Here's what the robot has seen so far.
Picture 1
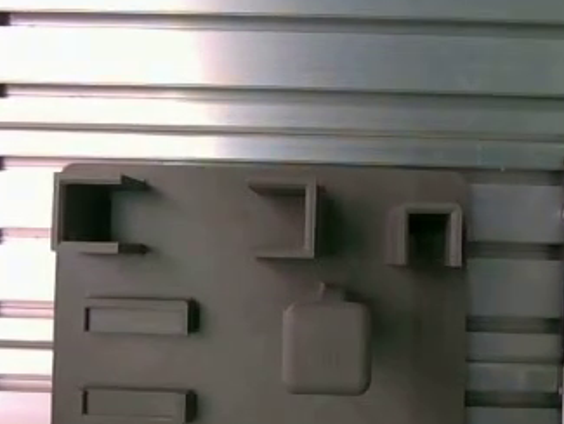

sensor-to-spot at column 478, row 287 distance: 36.0 centimetres
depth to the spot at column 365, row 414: 35.6 centimetres
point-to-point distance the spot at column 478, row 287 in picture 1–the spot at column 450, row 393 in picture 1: 5.8 centimetres
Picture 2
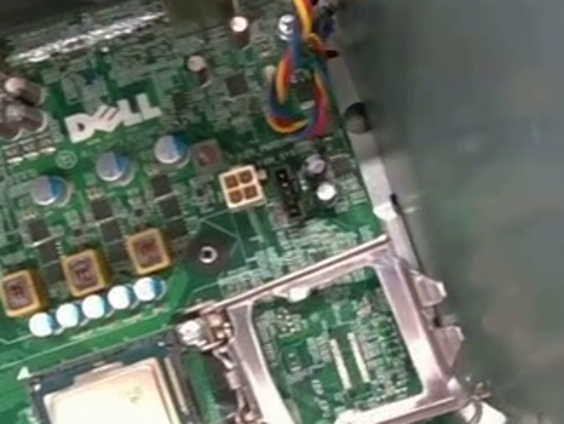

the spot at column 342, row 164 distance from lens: 20.2 centimetres
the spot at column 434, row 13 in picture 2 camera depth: 11.9 centimetres
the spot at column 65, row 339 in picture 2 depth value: 19.8 centimetres
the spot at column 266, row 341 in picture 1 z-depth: 36.3 centimetres
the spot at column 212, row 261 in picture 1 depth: 36.8 centimetres
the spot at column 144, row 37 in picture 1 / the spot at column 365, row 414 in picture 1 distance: 23.6 centimetres
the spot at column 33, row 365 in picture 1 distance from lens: 38.2 centimetres
